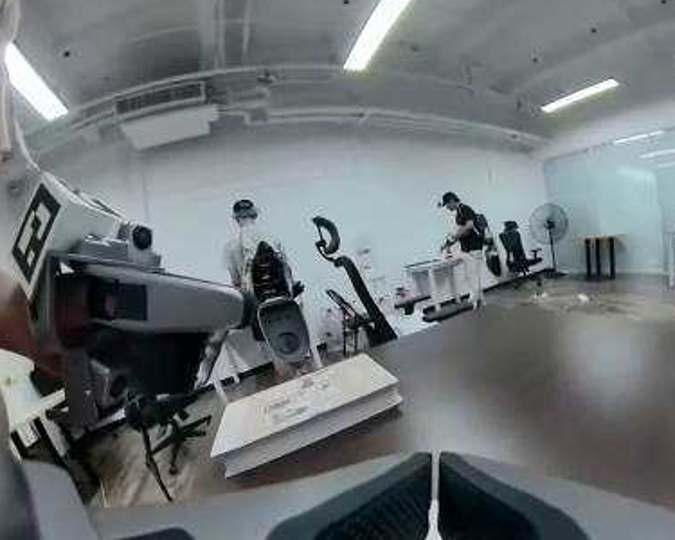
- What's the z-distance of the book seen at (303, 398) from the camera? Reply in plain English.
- 0.40 m.
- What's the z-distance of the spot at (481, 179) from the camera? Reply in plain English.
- 4.19 m.
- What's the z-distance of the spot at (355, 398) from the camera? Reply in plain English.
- 0.35 m.
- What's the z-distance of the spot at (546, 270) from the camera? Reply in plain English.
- 4.28 m.
